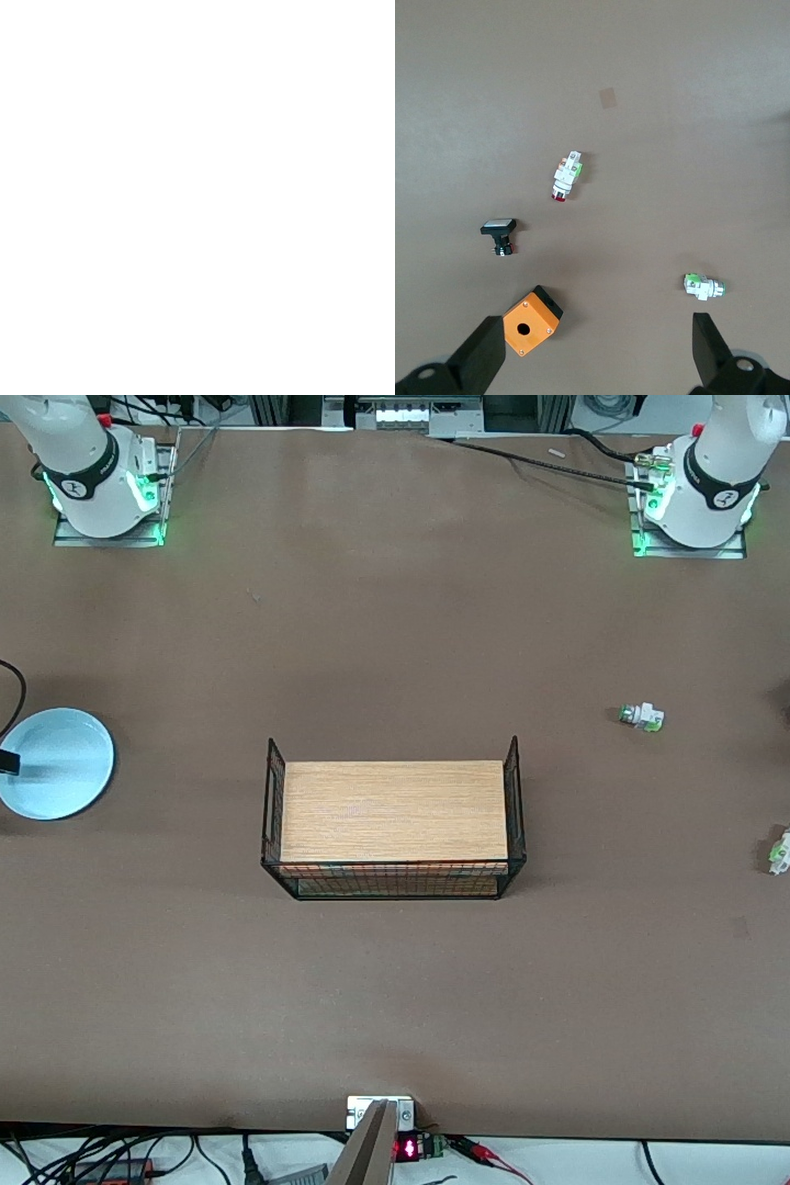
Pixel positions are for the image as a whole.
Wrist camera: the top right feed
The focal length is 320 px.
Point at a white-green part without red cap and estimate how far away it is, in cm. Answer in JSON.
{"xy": [703, 286], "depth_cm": 51.1}
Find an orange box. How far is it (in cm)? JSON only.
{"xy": [530, 320], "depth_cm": 51.5}
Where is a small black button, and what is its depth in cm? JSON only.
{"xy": [499, 232], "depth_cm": 52.3}
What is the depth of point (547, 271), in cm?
56.6
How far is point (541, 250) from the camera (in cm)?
56.0
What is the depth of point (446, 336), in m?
0.604
